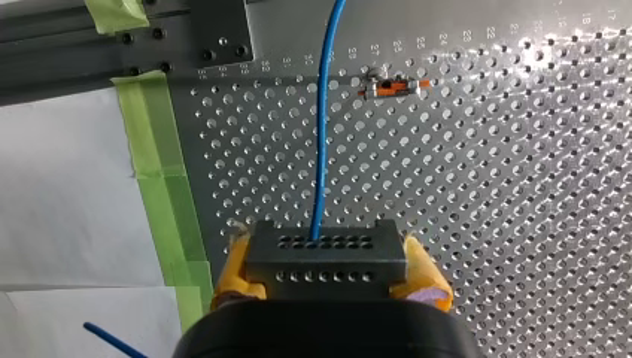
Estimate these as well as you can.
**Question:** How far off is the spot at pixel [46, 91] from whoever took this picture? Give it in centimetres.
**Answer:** ~43.5 centimetres

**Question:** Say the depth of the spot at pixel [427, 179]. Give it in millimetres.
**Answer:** ~435 millimetres

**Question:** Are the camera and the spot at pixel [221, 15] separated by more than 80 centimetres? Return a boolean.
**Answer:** false

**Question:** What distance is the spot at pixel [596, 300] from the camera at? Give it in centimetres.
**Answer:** ~45.3 centimetres

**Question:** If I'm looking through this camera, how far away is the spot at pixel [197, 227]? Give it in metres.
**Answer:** ~0.459 metres

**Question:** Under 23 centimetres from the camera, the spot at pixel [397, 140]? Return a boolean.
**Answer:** false

